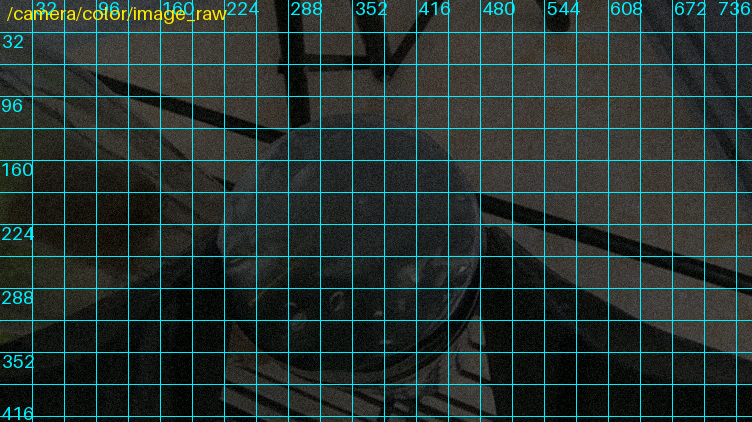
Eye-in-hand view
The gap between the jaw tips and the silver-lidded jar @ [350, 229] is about 0.028 m.
